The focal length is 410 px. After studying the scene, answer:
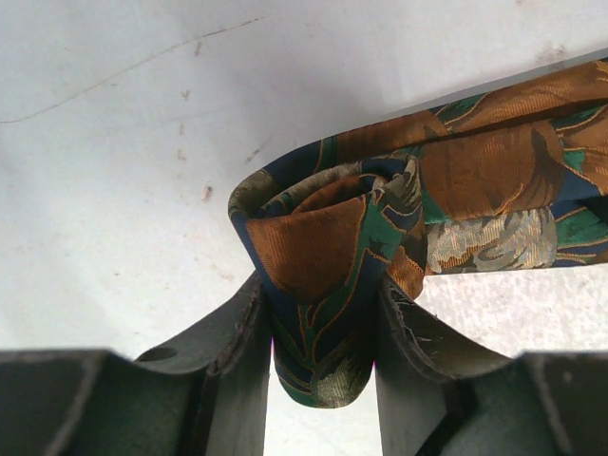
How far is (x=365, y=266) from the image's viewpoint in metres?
0.11

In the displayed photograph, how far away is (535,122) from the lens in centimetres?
14.2

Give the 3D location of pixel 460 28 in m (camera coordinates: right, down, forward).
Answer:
(0.057, -0.073, 0.145)

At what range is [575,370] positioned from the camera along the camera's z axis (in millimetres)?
32

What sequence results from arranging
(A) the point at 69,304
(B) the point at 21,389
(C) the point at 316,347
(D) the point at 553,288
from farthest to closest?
(A) the point at 69,304 → (D) the point at 553,288 → (C) the point at 316,347 → (B) the point at 21,389

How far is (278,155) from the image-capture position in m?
0.18

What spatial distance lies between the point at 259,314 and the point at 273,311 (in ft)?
0.04

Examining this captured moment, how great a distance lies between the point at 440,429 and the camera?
0.194ft

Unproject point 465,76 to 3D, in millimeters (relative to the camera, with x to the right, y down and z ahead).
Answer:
(61, -58, 150)

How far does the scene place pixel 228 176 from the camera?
7.39 inches

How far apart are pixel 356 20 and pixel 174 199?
0.11 metres

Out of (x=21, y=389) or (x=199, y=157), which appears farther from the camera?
(x=199, y=157)

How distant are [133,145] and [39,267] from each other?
0.322ft

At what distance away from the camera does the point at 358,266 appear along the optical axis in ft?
0.35

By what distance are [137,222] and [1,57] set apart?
0.09m

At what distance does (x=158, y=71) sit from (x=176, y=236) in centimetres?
7.6

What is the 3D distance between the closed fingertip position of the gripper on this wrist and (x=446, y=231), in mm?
52

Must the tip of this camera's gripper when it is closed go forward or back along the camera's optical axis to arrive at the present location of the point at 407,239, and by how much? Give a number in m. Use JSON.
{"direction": "back", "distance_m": 0.020}

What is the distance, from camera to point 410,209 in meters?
0.12

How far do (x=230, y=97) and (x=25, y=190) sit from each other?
0.12 meters

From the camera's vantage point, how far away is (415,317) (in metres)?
0.09

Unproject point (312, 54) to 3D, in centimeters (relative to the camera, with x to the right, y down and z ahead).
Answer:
(0.3, -6.8, 16.0)

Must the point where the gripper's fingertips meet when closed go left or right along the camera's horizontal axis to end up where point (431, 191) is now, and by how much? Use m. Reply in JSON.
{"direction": "right", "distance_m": 0.041}

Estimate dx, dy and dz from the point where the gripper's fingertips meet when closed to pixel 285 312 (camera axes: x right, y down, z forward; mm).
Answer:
(-13, 4, -39)

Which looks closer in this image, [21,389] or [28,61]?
[21,389]

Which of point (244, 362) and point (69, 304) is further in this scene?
point (69, 304)

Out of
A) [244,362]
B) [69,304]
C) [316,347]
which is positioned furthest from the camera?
[69,304]
